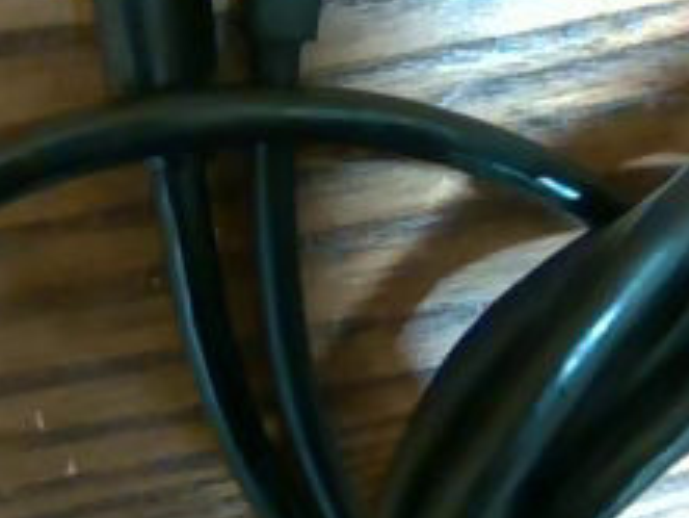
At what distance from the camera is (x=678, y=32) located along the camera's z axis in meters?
0.095

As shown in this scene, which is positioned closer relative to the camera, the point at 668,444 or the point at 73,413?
the point at 668,444

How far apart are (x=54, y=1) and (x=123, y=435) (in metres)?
0.040

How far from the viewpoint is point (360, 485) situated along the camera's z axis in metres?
0.103

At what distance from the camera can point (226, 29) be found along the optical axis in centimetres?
9.0

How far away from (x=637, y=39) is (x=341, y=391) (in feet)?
0.146

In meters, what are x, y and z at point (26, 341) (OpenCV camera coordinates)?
(-0.028, 0.007, 0.095)

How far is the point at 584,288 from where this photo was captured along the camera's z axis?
7.7 cm

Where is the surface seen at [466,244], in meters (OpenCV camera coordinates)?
(0.012, -0.001, 0.098)

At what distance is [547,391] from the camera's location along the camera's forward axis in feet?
0.250

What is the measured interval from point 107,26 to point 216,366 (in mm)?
31

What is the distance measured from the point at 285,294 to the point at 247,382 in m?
0.011

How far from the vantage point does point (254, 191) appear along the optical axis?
91 mm

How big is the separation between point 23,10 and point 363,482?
2.13 inches

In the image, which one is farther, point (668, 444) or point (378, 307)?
point (378, 307)

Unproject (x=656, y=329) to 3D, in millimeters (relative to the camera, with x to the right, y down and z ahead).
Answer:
(24, 5, 77)

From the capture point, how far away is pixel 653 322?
0.251 feet

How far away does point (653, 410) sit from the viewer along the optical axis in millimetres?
76

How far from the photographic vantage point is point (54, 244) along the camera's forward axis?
9.3 cm
